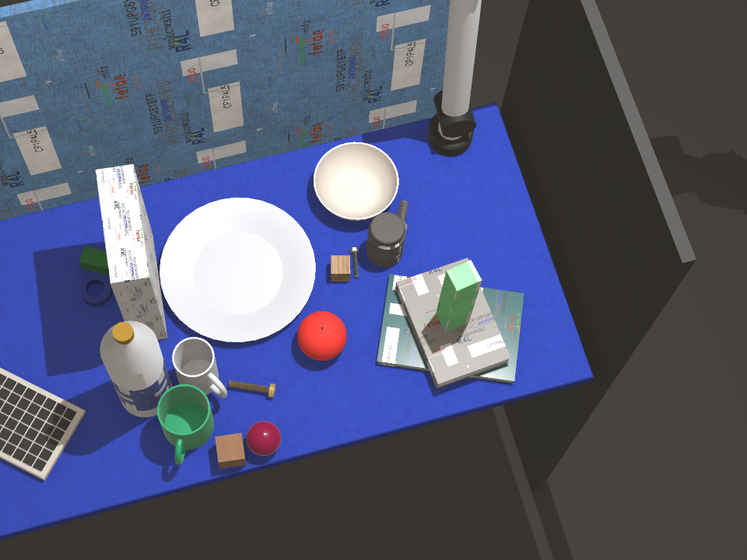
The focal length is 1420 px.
Answer this for the image: the block seen at (x=340, y=268) closer to the camera than point (x=226, y=144)? Reply YES or NO.

YES

Answer this for the image: the bottle seen at (x=135, y=366) closer to the camera than point (x=67, y=61)? Reply YES or NO.

YES

What depth would a depth sensor at the camera report for the box seen at (x=458, y=295)? A rough figure will do. Spell it out.

two hundred twenty-two centimetres

Give me the range from the camera to the mug seen at (x=196, y=363). A rough figure will do. Spell it out.

two hundred thirty-eight centimetres

Is point (x=496, y=302) in excess of 100 centimetres from the lens? Reply YES or NO.

YES

How much distance lies between the mug seen at (x=196, y=363) and the box seen at (x=458, y=295), point to point? A rough figure will do. Spell it out.

forty-seven centimetres

Is point (x=226, y=326) nearer than 160 centimetres to the camera or not? Reply YES or NO.

NO

How far does the camera sit from point (x=369, y=309)? A rough figure will do. Spell it out.

two hundred forty-three centimetres

